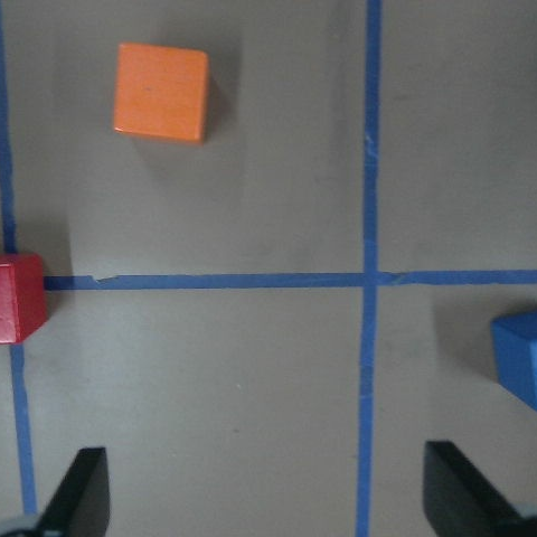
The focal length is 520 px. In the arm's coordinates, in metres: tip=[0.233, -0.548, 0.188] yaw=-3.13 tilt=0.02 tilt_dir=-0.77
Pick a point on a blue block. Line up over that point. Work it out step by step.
Blue block: at (536, 341)
Where the gripper would land: (245, 328)
Offset right in the image ≈ 0.177 m
Offset up in the image ≈ -0.003 m
Image right, in the arm's axes = (cos(yaw), sin(yaw)) = (cos(-3.13), sin(-3.13)) = (-1.000, -0.012)
Image up, in the arm's axes = (-sin(yaw), cos(yaw)) = (0.012, -1.000)
Move = offset right * image right + offset up * image up = 0.177 * (-1.000, -0.012) + (-0.003) * (0.012, -1.000) = (-0.177, 0.001) m
Target = tip + move = (0.233, -0.548) + (-0.177, 0.001) = (0.056, -0.547) m
Length of the move = sqrt((-0.177)^2 + 0.001^2) = 0.177 m
Already lined up (within 0.02 m)? 0.177 >= 0.02, so no
